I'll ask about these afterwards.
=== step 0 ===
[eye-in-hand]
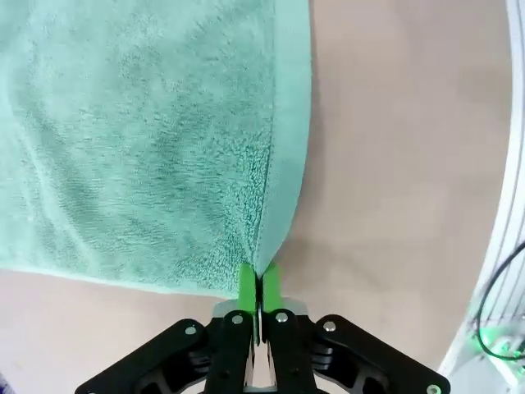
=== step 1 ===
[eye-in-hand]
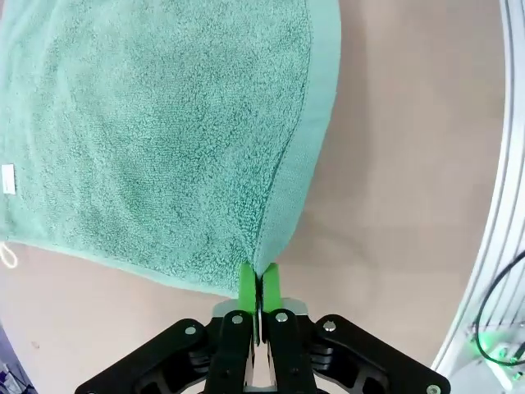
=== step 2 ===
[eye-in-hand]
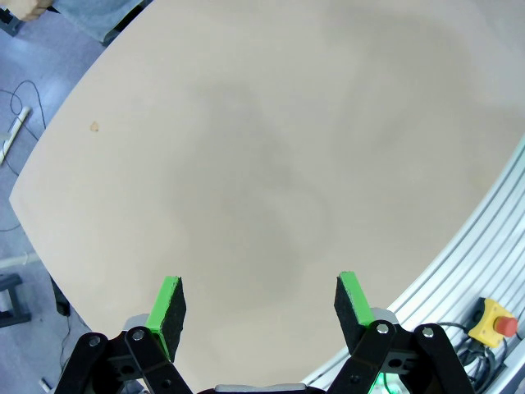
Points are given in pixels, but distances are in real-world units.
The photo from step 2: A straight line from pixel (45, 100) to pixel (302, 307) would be 190.2 centimetres long.
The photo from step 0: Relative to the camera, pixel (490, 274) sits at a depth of 30.1 centimetres.
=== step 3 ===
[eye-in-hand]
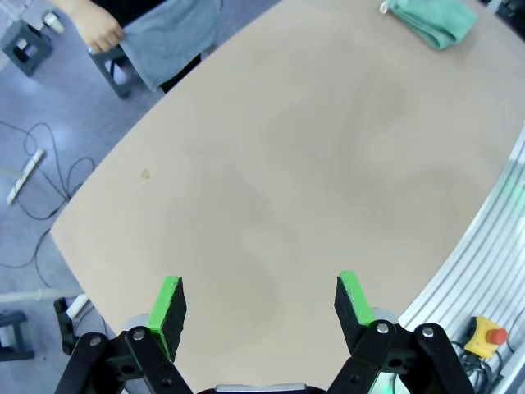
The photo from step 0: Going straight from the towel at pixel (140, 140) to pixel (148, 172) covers 1.8 centimetres.
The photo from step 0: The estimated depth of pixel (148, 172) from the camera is 15.6 centimetres.
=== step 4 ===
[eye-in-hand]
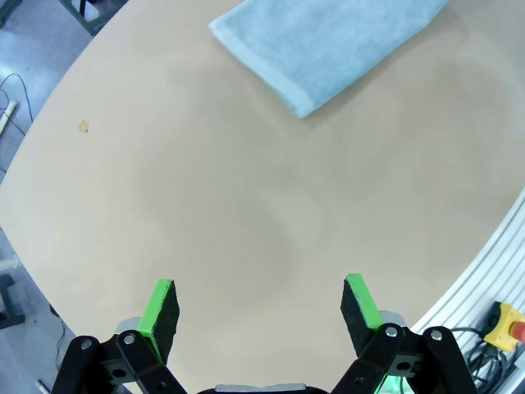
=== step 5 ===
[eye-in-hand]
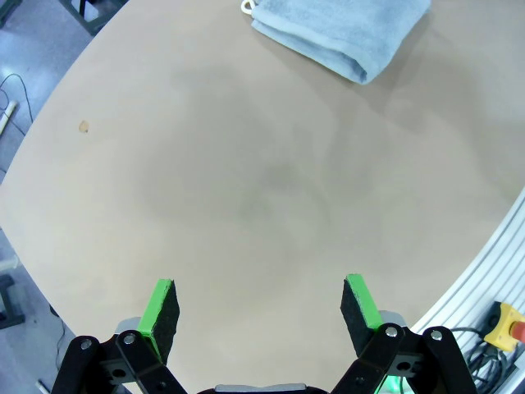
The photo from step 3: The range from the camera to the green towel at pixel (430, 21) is 49.6 centimetres.
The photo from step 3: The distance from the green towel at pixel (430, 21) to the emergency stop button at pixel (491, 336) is 69.1 centimetres.
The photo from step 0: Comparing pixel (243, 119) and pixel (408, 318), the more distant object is pixel (408, 318).
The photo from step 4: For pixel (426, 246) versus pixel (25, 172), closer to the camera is pixel (426, 246).
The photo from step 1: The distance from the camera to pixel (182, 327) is 10.2 centimetres.
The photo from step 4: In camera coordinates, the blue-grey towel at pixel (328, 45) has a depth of 31.2 centimetres.
